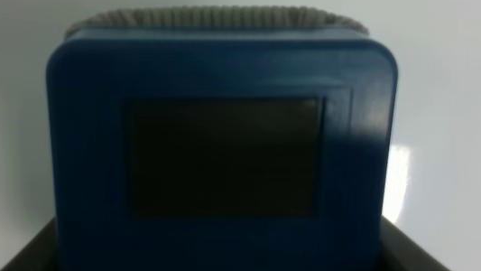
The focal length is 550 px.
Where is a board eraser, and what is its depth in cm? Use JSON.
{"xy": [220, 174], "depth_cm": 8.6}
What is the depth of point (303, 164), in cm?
8.6
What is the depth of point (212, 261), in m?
0.090
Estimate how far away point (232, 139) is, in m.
0.085
